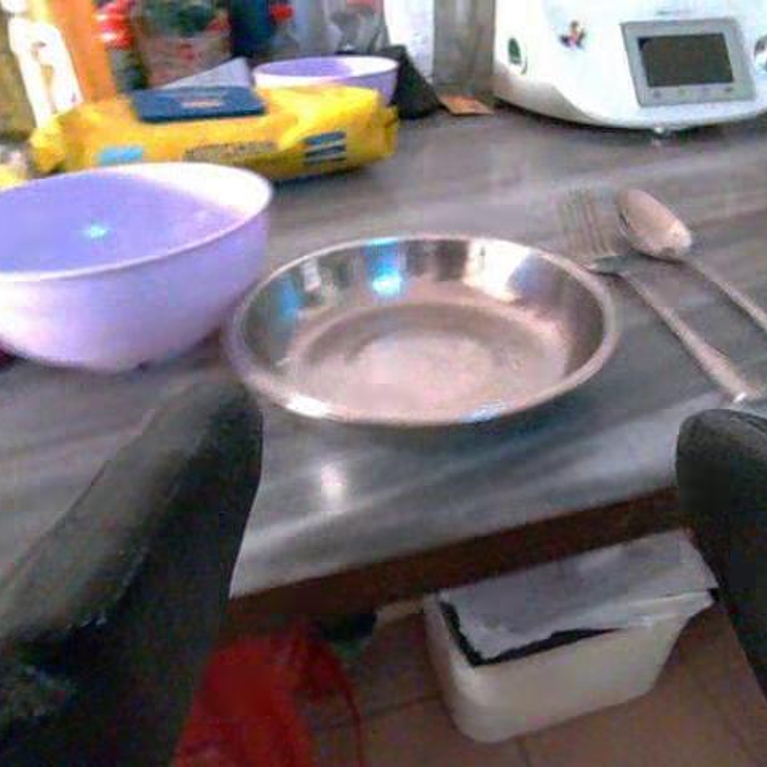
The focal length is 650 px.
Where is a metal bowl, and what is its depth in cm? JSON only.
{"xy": [408, 331], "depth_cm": 29.3}
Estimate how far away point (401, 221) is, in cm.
40.8
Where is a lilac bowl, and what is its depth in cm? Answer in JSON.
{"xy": [98, 270], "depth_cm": 23.7}
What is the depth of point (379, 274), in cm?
30.9
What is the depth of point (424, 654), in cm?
93.7
